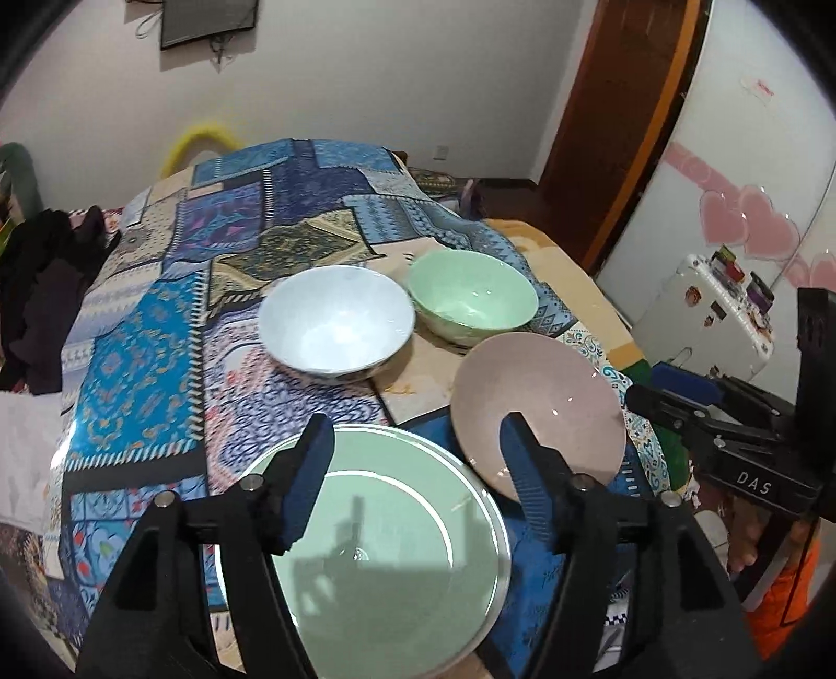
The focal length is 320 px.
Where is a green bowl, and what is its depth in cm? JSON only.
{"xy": [473, 298], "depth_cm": 36.7}
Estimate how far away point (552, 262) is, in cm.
38.4
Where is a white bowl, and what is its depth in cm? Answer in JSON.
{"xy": [337, 324], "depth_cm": 31.5}
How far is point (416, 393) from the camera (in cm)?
26.4
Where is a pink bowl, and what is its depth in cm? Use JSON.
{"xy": [544, 402], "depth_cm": 26.7}
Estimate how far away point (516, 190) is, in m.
2.04
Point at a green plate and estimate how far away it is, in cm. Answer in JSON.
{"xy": [387, 564], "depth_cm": 17.2}
